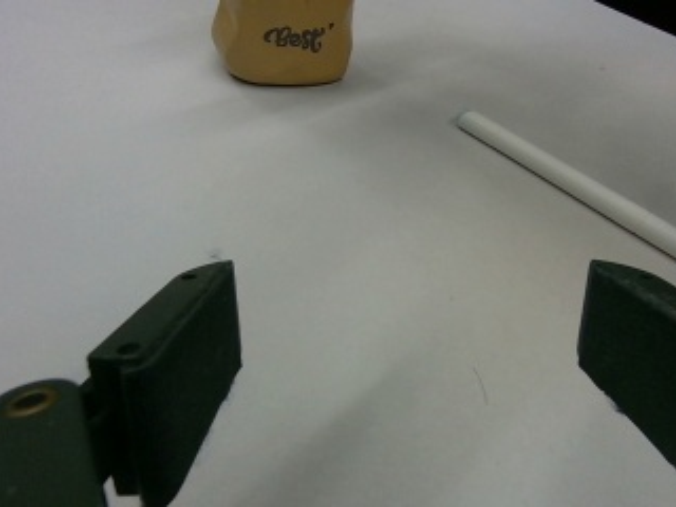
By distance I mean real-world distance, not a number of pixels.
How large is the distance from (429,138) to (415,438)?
0.176 m

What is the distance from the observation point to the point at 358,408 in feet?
0.499

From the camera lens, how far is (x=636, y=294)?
79 millimetres

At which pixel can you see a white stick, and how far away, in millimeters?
(573, 184), 238 millimeters

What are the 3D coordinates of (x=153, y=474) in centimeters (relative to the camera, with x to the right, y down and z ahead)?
(-2.6, 3.2, 6.8)

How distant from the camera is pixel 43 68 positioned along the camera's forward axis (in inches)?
10.55

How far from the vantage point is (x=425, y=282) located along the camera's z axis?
0.192 meters

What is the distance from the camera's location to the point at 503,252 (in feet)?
0.686

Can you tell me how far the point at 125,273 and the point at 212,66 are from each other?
16.7cm

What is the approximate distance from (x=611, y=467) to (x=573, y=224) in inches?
4.85

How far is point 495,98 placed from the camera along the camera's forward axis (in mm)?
308

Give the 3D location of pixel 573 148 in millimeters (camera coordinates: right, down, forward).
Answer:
(148, -66, 276)

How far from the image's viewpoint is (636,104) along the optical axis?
0.328m

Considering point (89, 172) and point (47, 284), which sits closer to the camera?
point (47, 284)

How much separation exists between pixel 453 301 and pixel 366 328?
0.040 metres

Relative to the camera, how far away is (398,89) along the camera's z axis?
0.985 feet

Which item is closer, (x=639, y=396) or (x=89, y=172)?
(x=639, y=396)

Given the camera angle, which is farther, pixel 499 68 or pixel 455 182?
pixel 499 68
